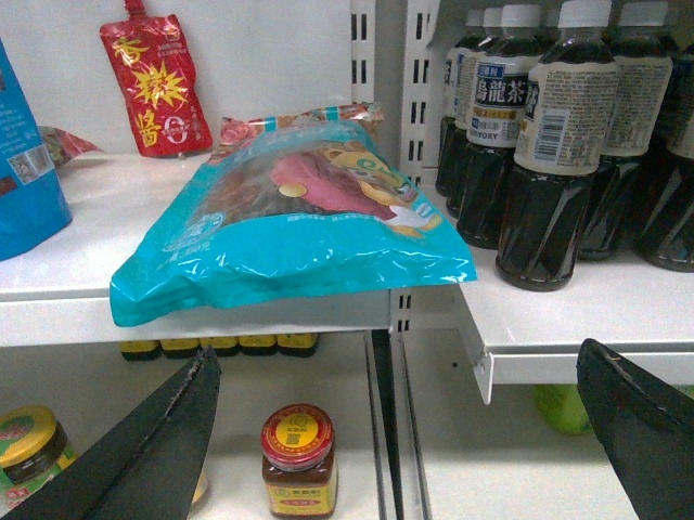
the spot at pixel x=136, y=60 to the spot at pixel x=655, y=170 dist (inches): 22
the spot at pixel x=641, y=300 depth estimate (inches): 14
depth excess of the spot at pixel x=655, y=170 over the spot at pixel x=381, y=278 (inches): 5
